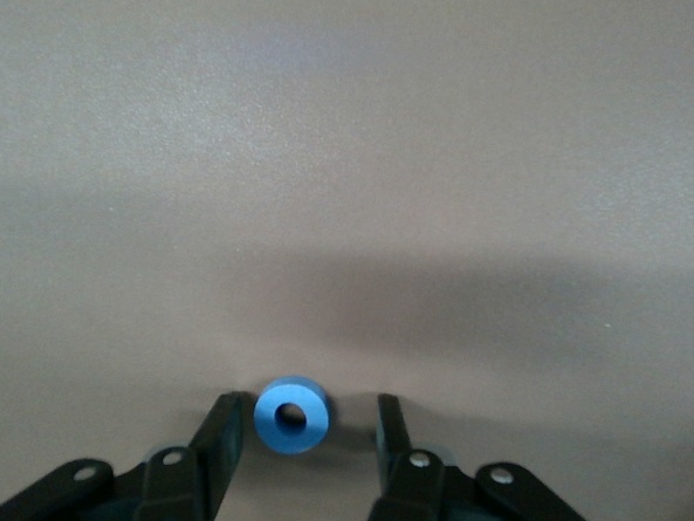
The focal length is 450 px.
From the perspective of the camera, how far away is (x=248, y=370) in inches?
6.15

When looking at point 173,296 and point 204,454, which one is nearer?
point 204,454

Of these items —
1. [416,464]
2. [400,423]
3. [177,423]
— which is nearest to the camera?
[416,464]

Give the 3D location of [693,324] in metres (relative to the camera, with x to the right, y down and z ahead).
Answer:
(0.115, 0.021, 0.151)

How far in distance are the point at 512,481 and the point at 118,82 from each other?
0.164m

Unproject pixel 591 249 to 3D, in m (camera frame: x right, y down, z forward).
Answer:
(0.080, -0.003, 0.149)

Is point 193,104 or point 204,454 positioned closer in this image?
point 204,454

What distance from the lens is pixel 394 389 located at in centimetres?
15.5

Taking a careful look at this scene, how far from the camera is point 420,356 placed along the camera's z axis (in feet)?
0.505

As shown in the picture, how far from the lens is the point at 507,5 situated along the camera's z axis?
0.141 m

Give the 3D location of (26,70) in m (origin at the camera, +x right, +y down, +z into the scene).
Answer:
(-0.107, -0.063, 0.148)

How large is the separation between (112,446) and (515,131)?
0.176 meters

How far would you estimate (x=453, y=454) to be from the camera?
157 mm

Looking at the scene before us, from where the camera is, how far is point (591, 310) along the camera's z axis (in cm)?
15.1

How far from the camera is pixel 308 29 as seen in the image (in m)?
0.144

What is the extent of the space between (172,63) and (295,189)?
57 millimetres

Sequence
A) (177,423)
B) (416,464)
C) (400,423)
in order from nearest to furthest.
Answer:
(416,464)
(400,423)
(177,423)

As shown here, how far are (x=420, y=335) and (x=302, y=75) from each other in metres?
0.094

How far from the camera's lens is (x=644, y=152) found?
0.145 meters

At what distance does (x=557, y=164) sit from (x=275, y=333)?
0.355 ft

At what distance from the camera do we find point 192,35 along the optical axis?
0.475 feet

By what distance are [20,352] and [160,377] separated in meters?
0.051
